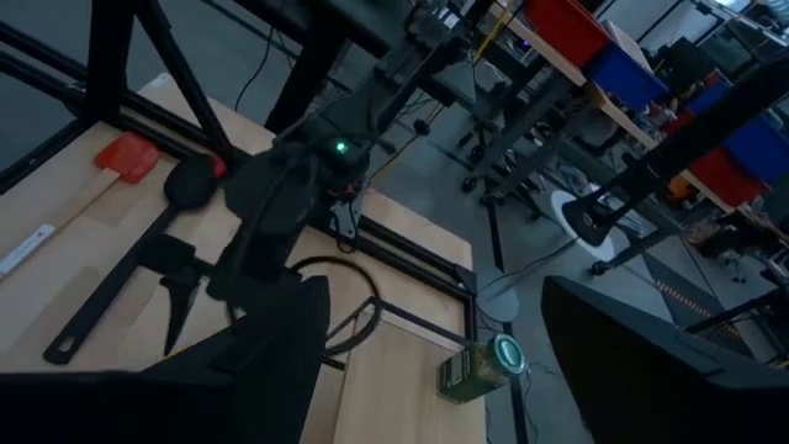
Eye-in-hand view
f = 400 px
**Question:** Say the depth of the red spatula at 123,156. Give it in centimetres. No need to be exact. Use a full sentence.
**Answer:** From where the picture was taken, the red spatula at 123,156 is about 60 cm away.

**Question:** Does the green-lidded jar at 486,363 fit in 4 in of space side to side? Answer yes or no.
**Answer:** yes

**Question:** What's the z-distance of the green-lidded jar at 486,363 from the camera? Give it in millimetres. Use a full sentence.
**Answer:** The camera is separated from the green-lidded jar at 486,363 by 432 mm.

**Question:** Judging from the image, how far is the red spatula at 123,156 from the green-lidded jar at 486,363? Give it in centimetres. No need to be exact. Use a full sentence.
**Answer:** The straight-line distance between the red spatula at 123,156 and the green-lidded jar at 486,363 is 59 cm.

